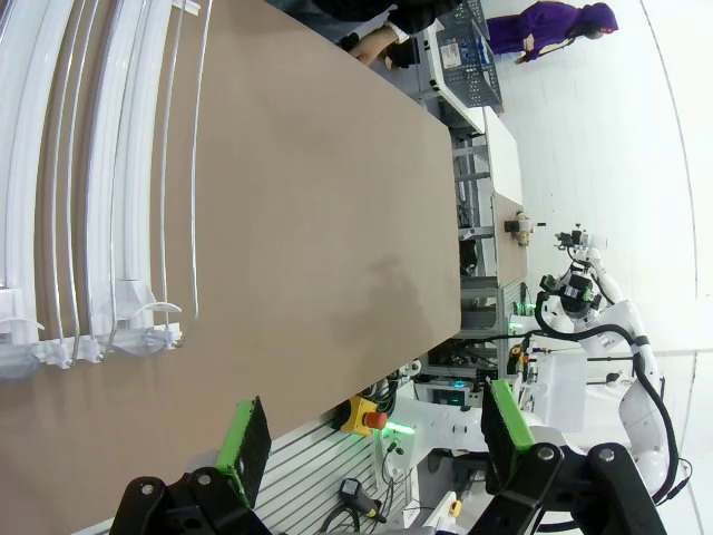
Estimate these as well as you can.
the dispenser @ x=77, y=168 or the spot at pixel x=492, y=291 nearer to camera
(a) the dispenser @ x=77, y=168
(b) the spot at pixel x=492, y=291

(a)

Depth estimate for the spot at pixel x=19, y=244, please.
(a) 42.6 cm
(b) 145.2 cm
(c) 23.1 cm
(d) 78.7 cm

(c)

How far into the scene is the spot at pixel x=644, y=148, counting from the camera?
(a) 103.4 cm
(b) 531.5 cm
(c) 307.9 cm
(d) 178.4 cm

(c)

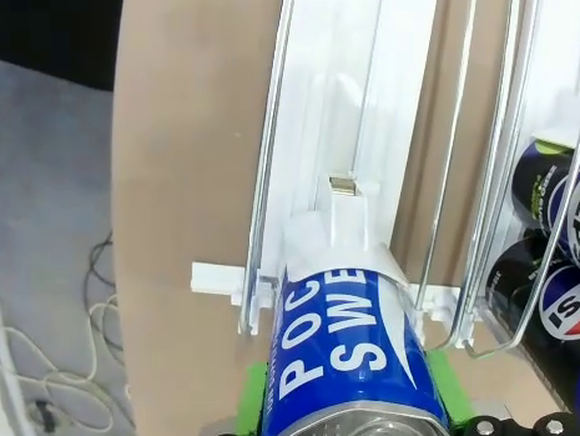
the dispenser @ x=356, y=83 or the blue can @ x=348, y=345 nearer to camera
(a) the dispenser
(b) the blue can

(b)

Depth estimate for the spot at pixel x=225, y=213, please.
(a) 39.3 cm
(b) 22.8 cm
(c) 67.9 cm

(b)

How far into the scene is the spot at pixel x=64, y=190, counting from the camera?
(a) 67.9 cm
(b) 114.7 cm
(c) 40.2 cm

(b)

